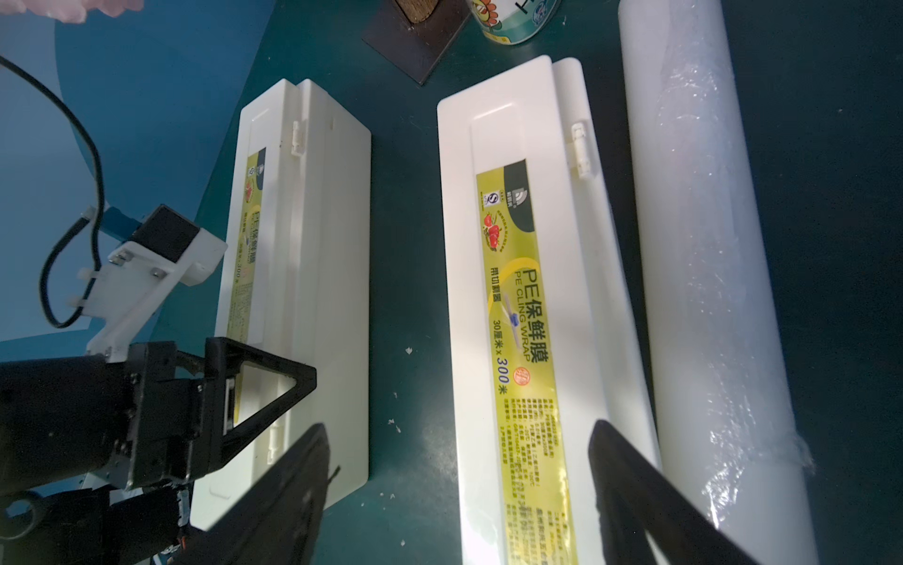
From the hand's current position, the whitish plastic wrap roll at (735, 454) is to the right.
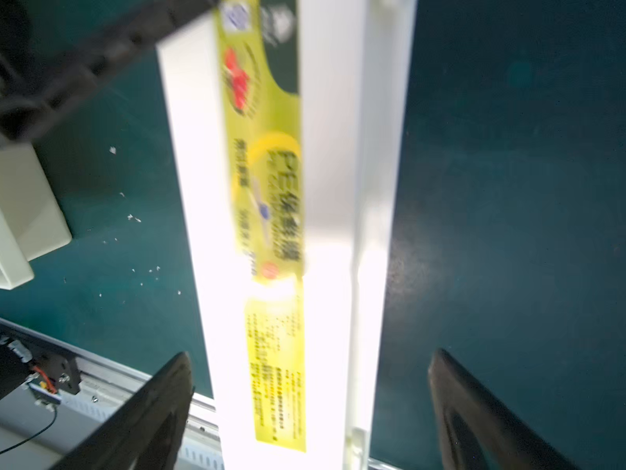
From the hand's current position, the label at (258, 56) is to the left.
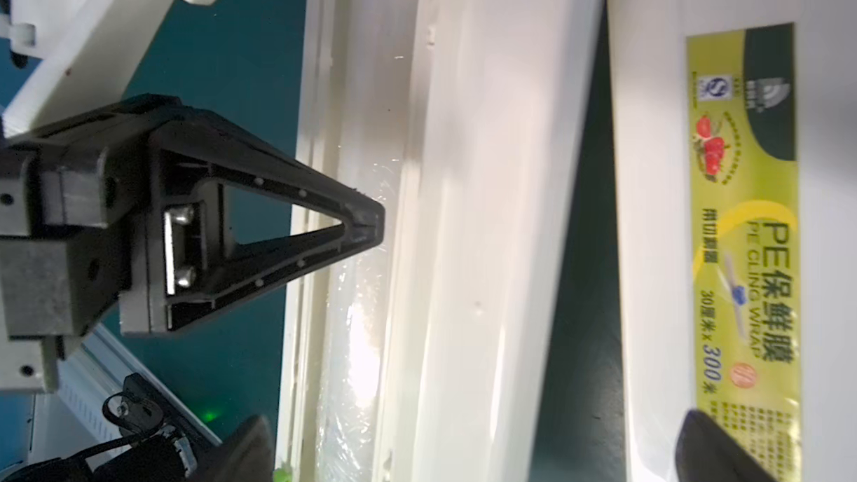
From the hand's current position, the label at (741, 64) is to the right.
